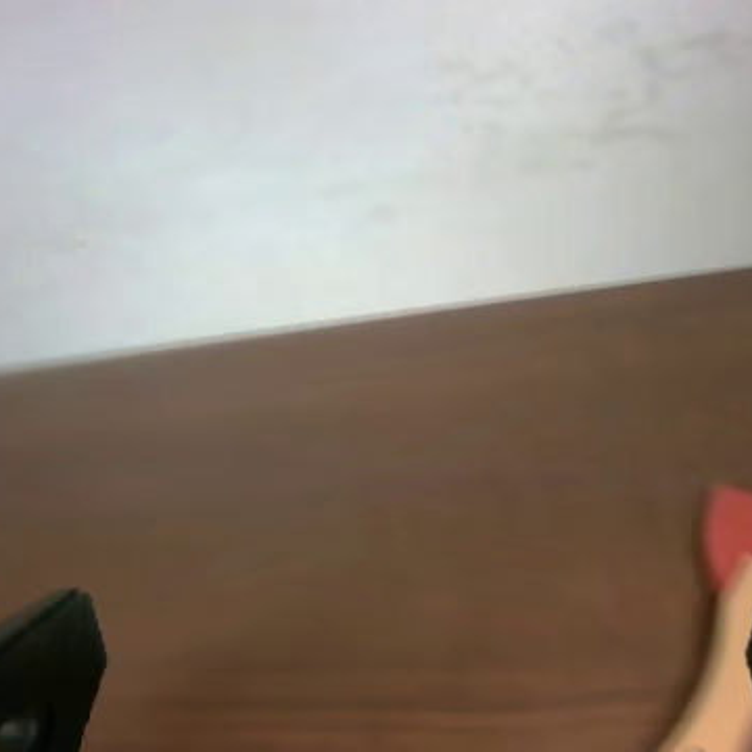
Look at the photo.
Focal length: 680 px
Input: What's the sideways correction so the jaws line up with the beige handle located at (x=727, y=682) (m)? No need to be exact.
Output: right by 0.12
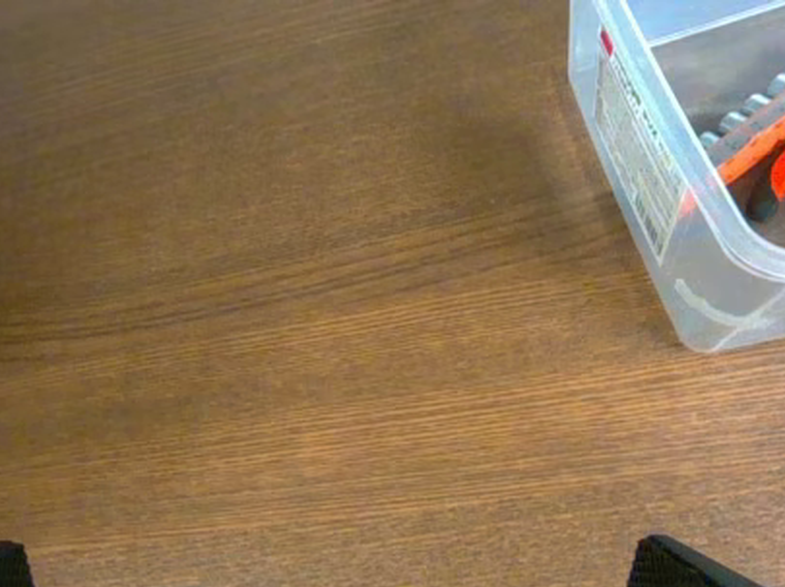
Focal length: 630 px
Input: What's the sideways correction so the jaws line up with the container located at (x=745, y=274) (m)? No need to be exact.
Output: right by 0.12
